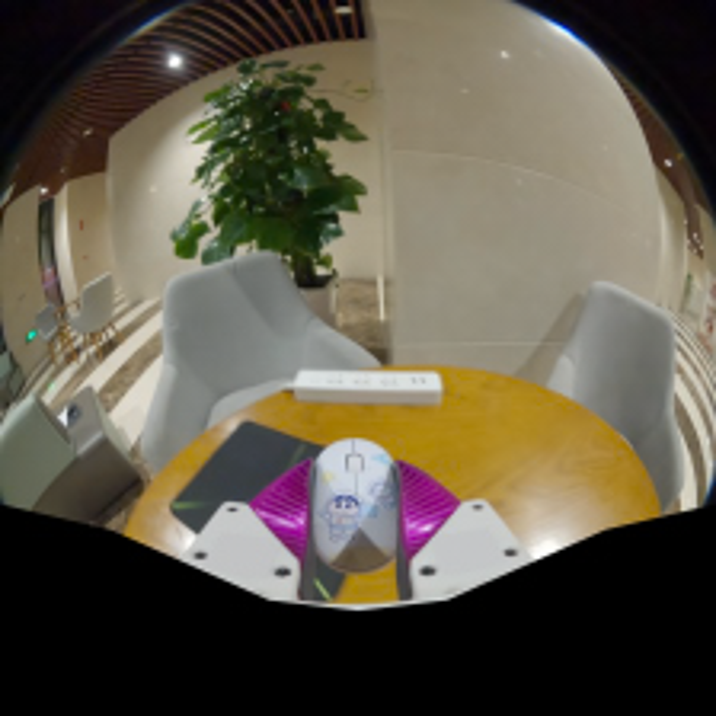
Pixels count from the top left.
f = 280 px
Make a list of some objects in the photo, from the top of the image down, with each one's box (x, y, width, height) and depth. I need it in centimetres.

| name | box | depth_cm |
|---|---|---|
| green potted plant | [173, 58, 195, 236] | 103.7 |
| gray chair | [141, 253, 236, 217] | 92.8 |
| white power strip | [291, 371, 153, 35] | 42.7 |
| black mouse pad | [169, 422, 176, 179] | 35.6 |

